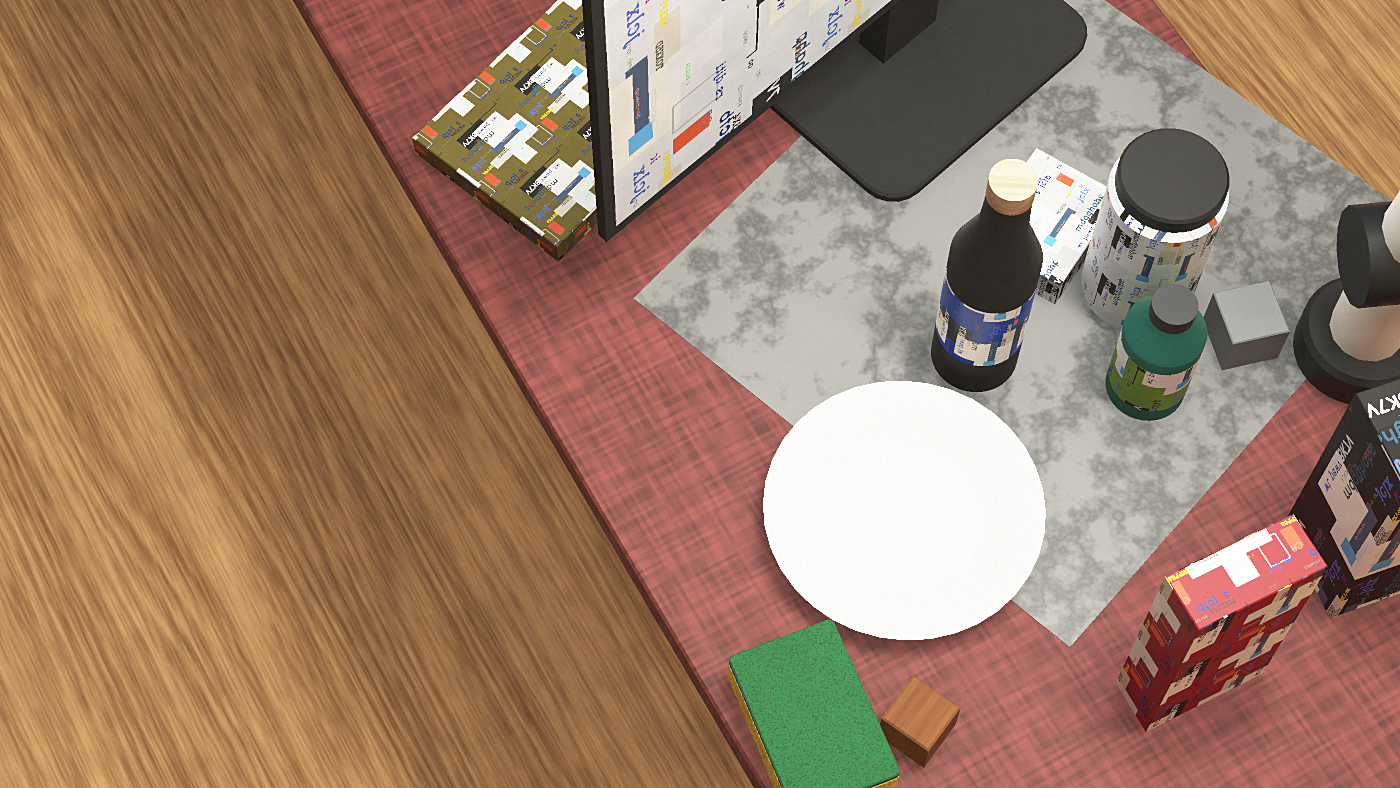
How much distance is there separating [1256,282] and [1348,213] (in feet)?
0.515

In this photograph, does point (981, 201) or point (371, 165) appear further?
point (371, 165)

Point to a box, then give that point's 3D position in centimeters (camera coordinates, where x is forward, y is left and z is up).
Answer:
(1219, 621), at (141.2, -29.9, -13.1)

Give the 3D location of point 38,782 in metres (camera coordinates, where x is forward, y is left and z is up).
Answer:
(2.259, 0.610, -0.358)

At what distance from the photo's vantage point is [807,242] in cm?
173.2

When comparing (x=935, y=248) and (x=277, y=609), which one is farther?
(x=277, y=609)

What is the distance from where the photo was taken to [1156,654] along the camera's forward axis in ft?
4.895

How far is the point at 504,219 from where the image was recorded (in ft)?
5.697

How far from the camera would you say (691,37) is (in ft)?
4.909

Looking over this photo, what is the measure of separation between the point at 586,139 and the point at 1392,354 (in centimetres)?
57.6

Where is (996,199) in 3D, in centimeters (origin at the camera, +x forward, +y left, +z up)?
(148.5, -18.0, 11.8)

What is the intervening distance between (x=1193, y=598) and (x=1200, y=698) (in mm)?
171

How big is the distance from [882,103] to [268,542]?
88.3 centimetres

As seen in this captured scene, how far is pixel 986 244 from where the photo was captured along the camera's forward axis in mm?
1531

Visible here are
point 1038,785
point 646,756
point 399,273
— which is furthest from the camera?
point 399,273

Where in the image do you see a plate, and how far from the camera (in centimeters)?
(904, 510), 163.7 centimeters

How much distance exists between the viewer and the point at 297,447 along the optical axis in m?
2.410

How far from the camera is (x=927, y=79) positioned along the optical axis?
178.0cm

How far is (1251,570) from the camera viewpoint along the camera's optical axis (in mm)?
1423
